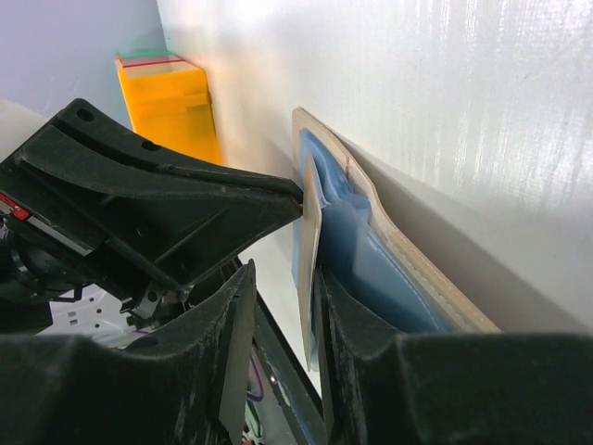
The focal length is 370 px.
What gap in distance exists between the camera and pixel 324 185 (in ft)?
0.474

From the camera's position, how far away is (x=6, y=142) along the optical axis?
155 millimetres

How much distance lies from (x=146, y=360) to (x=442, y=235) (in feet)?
0.280

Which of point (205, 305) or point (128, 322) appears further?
point (128, 322)

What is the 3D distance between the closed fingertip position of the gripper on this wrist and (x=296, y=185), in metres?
0.051

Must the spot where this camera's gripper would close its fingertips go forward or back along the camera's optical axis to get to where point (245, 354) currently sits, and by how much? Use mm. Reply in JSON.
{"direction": "back", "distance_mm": 35}

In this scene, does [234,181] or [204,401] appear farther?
[234,181]

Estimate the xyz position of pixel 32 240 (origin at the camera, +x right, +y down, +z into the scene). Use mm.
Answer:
(-124, 7, 167)

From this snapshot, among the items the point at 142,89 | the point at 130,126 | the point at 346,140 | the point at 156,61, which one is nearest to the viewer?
the point at 346,140

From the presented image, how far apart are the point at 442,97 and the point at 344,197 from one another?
0.162ft

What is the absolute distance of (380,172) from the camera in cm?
12.5

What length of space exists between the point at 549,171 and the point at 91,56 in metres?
0.727

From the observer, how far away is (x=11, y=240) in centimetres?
19.8

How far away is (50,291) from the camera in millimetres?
217

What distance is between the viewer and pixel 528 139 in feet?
0.240

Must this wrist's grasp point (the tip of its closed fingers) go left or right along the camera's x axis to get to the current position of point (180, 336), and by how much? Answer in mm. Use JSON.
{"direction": "left", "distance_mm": 19}

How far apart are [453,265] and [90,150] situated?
0.513 ft

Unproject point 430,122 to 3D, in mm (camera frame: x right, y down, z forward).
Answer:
(35, -27, 97)

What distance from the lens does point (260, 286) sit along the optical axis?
1.225 feet

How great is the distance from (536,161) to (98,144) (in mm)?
174

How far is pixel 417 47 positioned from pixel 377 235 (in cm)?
5.5

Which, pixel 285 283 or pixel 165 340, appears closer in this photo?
pixel 165 340

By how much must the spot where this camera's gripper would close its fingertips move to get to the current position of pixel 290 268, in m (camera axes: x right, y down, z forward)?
(0.000, 0.011, 0.106)

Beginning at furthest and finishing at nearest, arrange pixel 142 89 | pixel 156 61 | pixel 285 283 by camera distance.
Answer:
pixel 156 61, pixel 142 89, pixel 285 283

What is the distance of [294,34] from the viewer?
0.160 m

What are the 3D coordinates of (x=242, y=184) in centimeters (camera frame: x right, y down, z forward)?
(-2.8, -2.0, 17.7)

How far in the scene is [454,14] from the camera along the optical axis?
0.082 meters
